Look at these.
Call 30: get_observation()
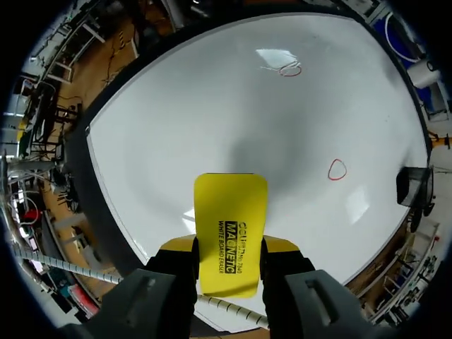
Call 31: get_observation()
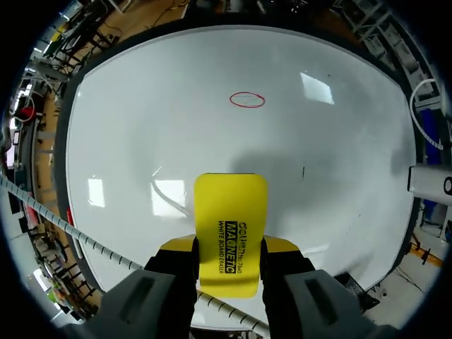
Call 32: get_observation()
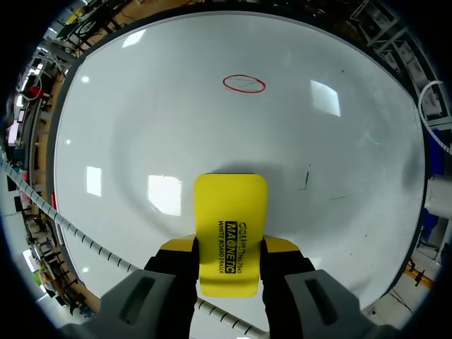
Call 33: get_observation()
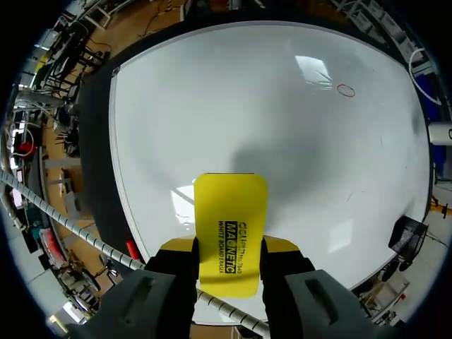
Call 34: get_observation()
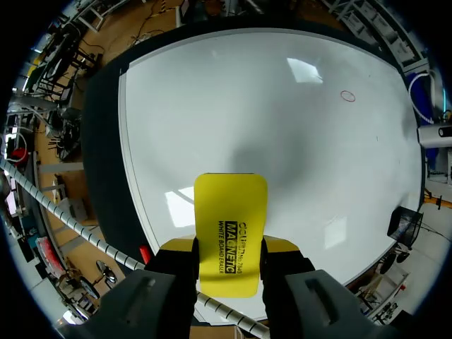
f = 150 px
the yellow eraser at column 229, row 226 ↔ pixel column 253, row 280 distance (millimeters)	50
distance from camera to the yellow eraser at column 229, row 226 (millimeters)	88
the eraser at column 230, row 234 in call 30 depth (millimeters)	91
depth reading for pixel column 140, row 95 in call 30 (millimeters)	190
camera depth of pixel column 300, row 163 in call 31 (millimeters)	163
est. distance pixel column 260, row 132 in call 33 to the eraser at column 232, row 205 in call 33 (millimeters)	108
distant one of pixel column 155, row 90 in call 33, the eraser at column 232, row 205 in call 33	pixel column 155, row 90 in call 33
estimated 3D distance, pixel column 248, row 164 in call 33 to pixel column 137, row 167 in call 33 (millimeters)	152
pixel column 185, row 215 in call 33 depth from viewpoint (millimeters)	184
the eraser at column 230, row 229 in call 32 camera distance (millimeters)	91
